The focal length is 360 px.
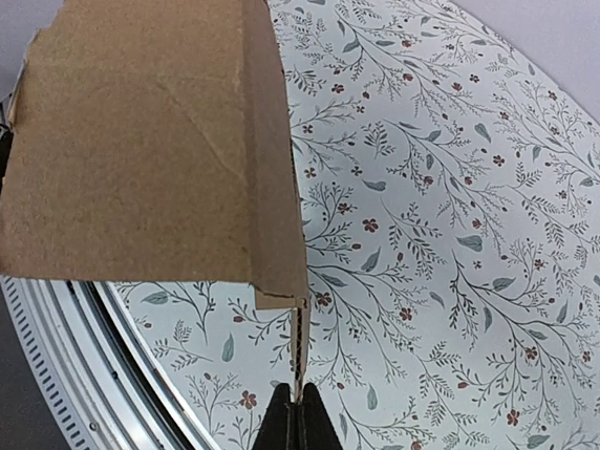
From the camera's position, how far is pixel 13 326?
0.360 meters

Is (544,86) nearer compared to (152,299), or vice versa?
(152,299)

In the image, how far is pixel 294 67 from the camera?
476mm

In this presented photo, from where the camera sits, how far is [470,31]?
0.498 m

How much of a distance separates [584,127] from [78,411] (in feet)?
2.661

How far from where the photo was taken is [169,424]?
325 millimetres

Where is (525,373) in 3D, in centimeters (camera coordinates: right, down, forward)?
(25.3, 16.9, 32.5)

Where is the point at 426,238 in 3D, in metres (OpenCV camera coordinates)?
(0.142, 0.016, 0.384)

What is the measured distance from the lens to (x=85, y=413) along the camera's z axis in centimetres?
32.4

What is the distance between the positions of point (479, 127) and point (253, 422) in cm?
47.5

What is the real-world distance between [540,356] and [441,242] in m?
0.185

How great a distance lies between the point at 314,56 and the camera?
48.3 cm

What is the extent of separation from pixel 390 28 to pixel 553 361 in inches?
20.71

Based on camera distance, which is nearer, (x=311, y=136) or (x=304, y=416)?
(x=304, y=416)

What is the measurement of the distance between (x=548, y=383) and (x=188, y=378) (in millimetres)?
405

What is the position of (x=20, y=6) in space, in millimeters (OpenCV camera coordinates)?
(-466, -361, 388)

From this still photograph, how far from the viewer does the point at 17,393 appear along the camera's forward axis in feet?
1.079

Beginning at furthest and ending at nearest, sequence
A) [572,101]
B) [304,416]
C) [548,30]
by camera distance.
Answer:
[572,101]
[548,30]
[304,416]

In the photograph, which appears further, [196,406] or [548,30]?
[548,30]

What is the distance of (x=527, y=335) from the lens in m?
0.339

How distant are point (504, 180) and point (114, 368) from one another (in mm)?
520

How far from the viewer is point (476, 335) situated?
34.5 centimetres

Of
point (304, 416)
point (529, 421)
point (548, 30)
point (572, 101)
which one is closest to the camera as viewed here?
point (304, 416)
